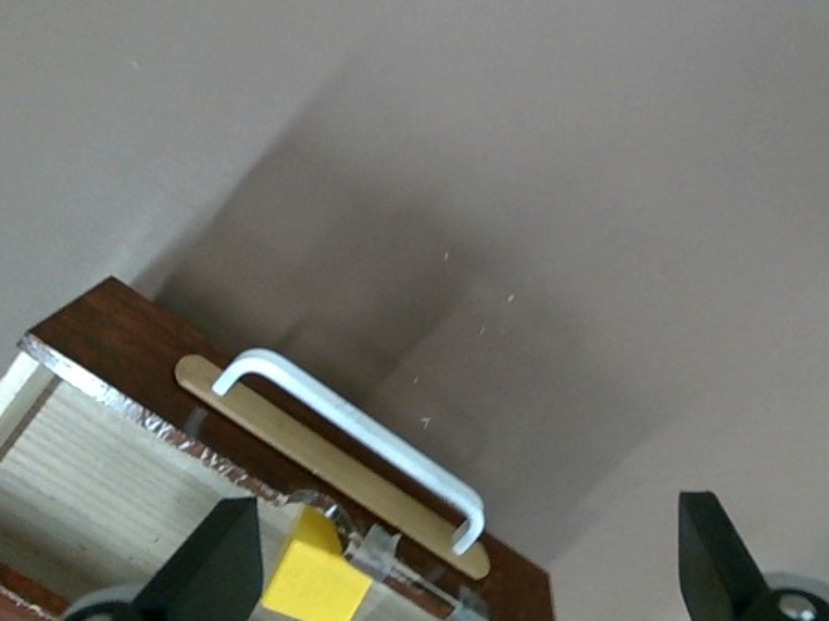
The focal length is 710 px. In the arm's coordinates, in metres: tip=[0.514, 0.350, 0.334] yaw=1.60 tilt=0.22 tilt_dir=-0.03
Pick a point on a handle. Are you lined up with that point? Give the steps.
Handle: pixel (347, 422)
Where the gripper would land: (502, 175)
Offset right in the picture ~ -0.080 m
Offset up in the picture ~ -0.095 m
Picture right, in the arm's axes = (cos(yaw), sin(yaw)) = (cos(1.60), sin(1.60)) = (-0.029, 1.000)
Picture up, in the arm's axes = (-sin(yaw), cos(yaw)) = (-1.000, -0.029)
Move = offset right * picture right + offset up * picture up = -0.080 * (-0.029, 1.000) + (-0.095) * (-1.000, -0.029) = (0.097, -0.077) m
Target = tip + move = (0.514, 0.350) + (0.097, -0.077) = (0.611, 0.273) m
Length of the move = sqrt(0.097**2 + (-0.077)**2) = 0.124 m
Lined up (within 0.02 m)? 0.124 >= 0.02, so no
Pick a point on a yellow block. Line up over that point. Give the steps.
Yellow block: pixel (314, 581)
Where the gripper would land: (502, 175)
Offset right in the picture ~ -0.100 m
Offset up in the picture ~ -0.179 m
Picture right, in the arm's axes = (cos(yaw), sin(yaw)) = (cos(1.60), sin(1.60)) = (-0.029, 1.000)
Picture up, in the arm's axes = (-sin(yaw), cos(yaw)) = (-1.000, -0.029)
Move = offset right * picture right + offset up * picture up = -0.100 * (-0.029, 1.000) + (-0.179) * (-1.000, -0.029) = (0.182, -0.095) m
Target = tip + move = (0.514, 0.350) + (0.182, -0.095) = (0.696, 0.255) m
Length of the move = sqrt(0.182**2 + (-0.095)**2) = 0.205 m
Already lined up (within 0.02 m)? 0.205 >= 0.02, so no
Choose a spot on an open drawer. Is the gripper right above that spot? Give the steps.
Open drawer: pixel (129, 495)
Where the gripper would land: (502, 175)
Offset right in the picture ~ -0.220 m
Offset up in the picture ~ -0.158 m
Picture right, in the arm's axes = (cos(yaw), sin(yaw)) = (cos(1.60), sin(1.60)) = (-0.029, 1.000)
Picture up, in the arm's axes = (-sin(yaw), cos(yaw)) = (-1.000, -0.029)
Move = offset right * picture right + offset up * picture up = -0.220 * (-0.029, 1.000) + (-0.158) * (-1.000, -0.029) = (0.164, -0.215) m
Target = tip + move = (0.514, 0.350) + (0.164, -0.215) = (0.678, 0.135) m
Length of the move = sqrt(0.164**2 + (-0.215)**2) = 0.270 m
Lined up (within 0.02 m)? 0.270 >= 0.02, so no
